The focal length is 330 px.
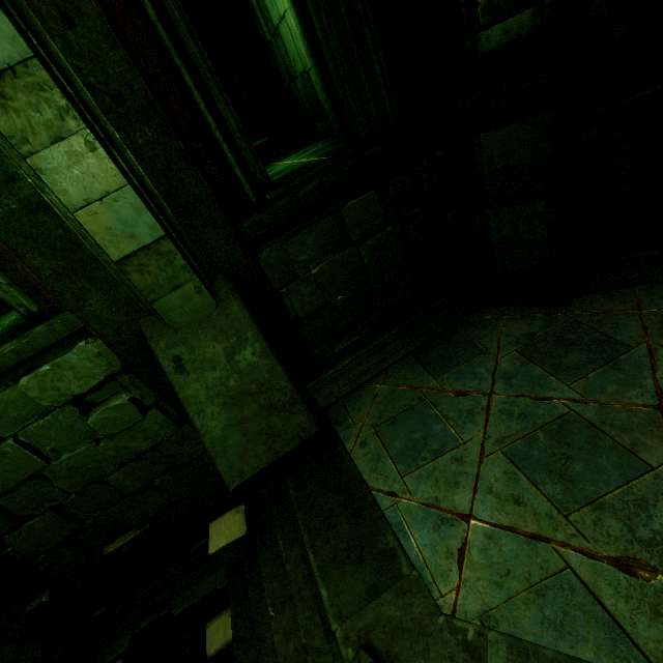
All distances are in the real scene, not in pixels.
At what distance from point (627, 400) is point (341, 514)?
8.34 ft

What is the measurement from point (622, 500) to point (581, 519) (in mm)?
292

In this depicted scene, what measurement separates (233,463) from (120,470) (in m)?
1.77

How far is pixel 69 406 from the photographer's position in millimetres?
3277

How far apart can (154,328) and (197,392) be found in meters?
0.73

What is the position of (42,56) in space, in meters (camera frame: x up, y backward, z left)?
(1.79, -2.15, 1.87)

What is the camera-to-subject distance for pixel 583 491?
234cm

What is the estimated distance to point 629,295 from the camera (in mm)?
3459

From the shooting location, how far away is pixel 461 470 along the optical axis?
2.79 m

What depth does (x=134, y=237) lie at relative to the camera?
267 cm

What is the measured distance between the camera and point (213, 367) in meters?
3.03

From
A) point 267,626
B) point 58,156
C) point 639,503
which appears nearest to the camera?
point 639,503

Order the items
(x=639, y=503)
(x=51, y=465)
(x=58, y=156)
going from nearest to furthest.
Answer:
(x=639, y=503), (x=58, y=156), (x=51, y=465)

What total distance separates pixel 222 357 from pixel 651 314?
410 cm

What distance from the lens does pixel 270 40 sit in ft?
18.3

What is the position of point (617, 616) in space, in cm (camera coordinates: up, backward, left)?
(-158, -184, -159)

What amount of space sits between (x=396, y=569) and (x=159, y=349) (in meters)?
2.67

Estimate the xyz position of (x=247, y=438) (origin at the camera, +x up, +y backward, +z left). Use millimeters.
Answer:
(-942, -2912, 742)

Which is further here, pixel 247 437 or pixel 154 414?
pixel 154 414

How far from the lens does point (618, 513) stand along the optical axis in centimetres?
217

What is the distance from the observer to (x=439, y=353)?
3934 mm

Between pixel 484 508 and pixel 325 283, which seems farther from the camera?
pixel 325 283

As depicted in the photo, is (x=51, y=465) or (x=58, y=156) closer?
(x=58, y=156)
